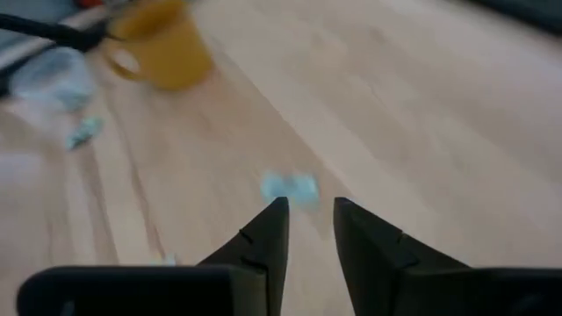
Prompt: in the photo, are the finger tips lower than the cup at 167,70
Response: Yes

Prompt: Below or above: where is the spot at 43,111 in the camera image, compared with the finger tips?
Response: Above

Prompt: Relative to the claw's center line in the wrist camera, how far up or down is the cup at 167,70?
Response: Up by 34 mm

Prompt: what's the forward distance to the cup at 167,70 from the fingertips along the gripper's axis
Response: 308 mm

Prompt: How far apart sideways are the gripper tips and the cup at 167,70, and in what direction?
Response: Left by 168 mm

